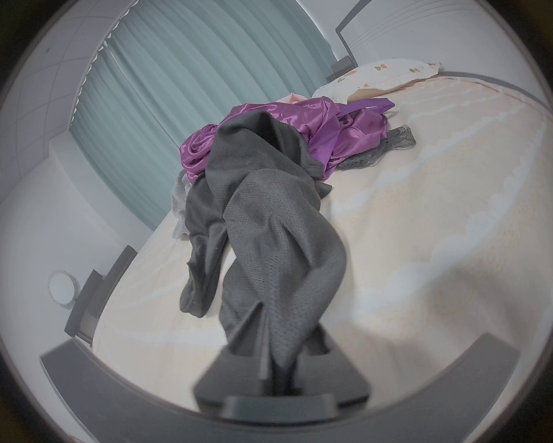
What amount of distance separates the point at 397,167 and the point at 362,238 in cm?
8.2

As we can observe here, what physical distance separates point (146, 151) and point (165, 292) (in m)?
1.991

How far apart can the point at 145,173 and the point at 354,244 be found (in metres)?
2.318

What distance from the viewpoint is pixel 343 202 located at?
0.385 feet

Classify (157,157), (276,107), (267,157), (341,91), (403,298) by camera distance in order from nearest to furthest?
(403,298) < (267,157) < (276,107) < (341,91) < (157,157)

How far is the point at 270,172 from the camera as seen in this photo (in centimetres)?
9.9

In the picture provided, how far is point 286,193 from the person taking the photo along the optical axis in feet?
0.289

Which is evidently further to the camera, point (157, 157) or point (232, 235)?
point (157, 157)

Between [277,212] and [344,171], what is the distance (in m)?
0.104

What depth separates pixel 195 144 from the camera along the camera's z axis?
0.201 m

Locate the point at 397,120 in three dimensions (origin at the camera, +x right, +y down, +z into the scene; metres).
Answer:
(0.181, -0.152, 0.157)

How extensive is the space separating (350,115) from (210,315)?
0.274 metres

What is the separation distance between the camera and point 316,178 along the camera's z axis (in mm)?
155

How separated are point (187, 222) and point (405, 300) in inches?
9.73

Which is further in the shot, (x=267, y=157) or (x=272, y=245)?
(x=267, y=157)

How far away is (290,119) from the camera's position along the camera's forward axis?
0.170m

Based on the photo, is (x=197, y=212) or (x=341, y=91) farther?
(x=341, y=91)

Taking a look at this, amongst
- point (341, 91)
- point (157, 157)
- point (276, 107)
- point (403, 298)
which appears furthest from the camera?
point (157, 157)

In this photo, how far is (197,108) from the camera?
108.3cm

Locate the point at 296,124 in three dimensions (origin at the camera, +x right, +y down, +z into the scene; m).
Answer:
(0.025, -0.120, 0.164)

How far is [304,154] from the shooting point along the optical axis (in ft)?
0.504

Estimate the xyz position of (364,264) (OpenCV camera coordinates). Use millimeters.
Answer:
(49, 24, 74)

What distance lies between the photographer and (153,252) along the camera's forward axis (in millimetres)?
433
